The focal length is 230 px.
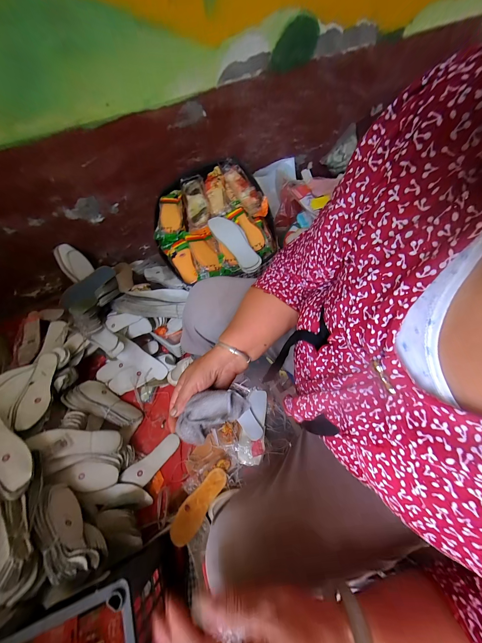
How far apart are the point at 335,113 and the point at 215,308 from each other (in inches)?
49.77

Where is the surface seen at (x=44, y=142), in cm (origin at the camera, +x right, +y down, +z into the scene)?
(-55.9, -50.9, 64.7)

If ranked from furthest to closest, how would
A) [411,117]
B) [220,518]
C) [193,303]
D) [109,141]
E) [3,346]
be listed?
1. [3,346]
2. [109,141]
3. [193,303]
4. [220,518]
5. [411,117]

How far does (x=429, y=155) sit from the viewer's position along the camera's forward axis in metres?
0.154

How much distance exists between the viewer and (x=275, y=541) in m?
0.247

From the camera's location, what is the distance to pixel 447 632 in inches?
7.69

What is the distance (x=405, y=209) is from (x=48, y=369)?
3.084 feet

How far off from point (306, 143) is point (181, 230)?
862 millimetres

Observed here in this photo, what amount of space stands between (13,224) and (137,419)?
2.506 ft

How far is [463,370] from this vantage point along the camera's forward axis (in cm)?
15.2

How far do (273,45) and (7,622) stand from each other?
5.078 ft

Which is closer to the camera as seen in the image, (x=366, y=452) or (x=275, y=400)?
(x=366, y=452)

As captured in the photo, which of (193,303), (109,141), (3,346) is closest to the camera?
(193,303)

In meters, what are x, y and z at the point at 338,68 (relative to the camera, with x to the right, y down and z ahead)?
(0.395, -1.018, 0.916)

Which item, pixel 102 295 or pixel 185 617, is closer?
pixel 185 617

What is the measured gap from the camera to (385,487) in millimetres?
208

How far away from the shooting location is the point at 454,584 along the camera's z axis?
0.220 meters

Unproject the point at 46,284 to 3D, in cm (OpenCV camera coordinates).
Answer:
(-81.6, -15.6, 95.5)

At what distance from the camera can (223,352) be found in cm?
34.4

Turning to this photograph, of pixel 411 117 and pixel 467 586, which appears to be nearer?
pixel 411 117

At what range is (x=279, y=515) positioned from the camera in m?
0.271

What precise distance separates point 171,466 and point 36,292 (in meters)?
0.906

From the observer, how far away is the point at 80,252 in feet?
2.949
